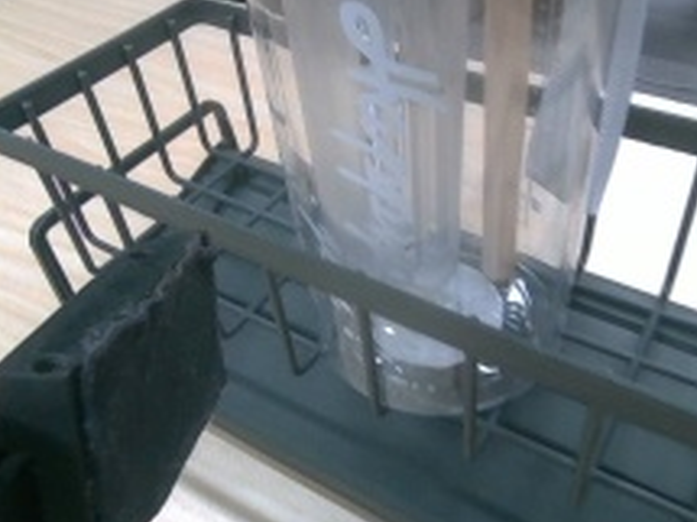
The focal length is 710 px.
Comparing point (555, 465) with the tumbler at pixel (445, 76), the object at greater depth is point (555, 465).
Comparing point (37, 436) with point (231, 445), the object at greater depth is point (231, 445).
Comparing point (76, 342) with point (270, 241), the object at greater depth is point (270, 241).
Seen from the camera, point (299, 384) lies at a depth of 23.1 centimetres.
Point (316, 458) sits 22.0 centimetres from the camera.
